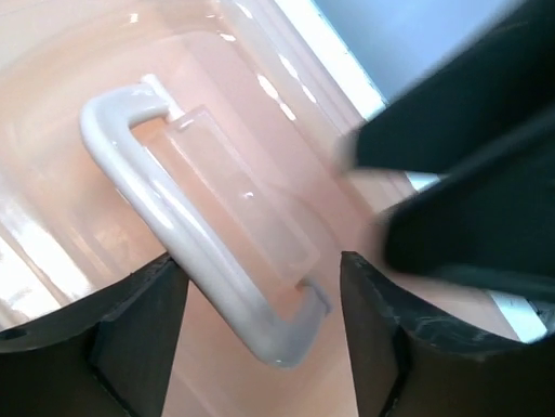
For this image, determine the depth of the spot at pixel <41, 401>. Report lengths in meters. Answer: 0.060
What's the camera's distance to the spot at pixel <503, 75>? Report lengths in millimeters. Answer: 122
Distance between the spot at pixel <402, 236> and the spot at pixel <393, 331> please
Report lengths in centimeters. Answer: 1.8
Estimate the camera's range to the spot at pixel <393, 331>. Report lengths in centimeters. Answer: 7.9
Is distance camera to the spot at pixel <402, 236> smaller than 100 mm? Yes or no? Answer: Yes.
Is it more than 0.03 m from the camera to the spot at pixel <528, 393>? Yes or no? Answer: Yes.
